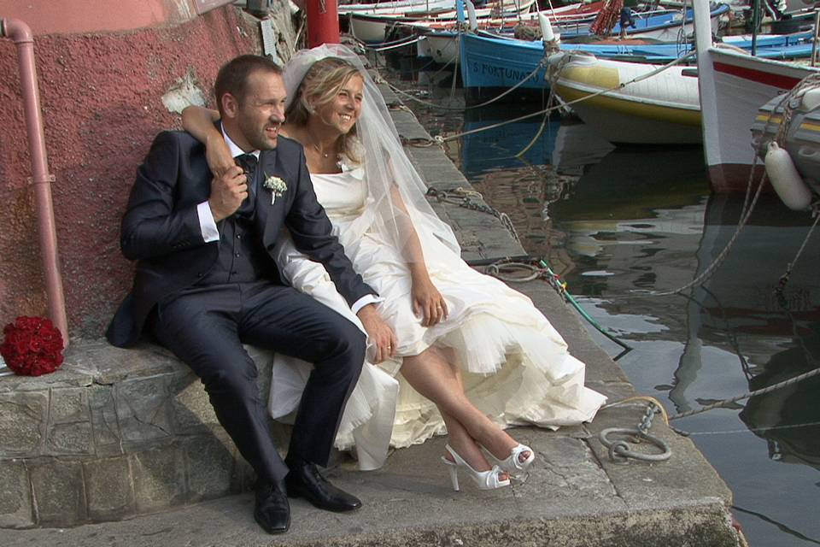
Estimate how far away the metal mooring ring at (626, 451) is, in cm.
352.9
